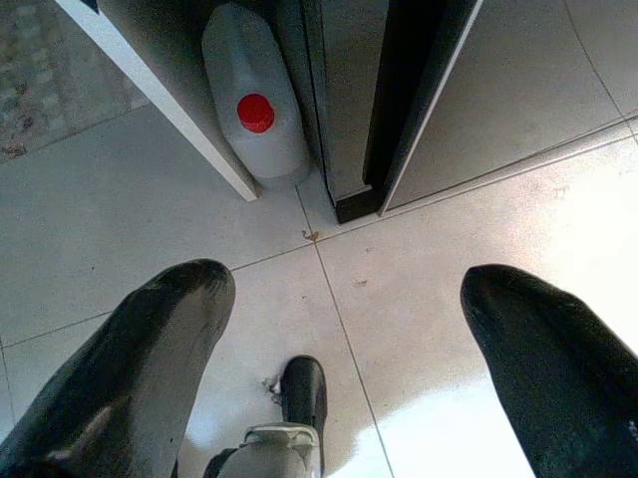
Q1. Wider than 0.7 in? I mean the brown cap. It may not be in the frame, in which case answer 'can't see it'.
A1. can't see it

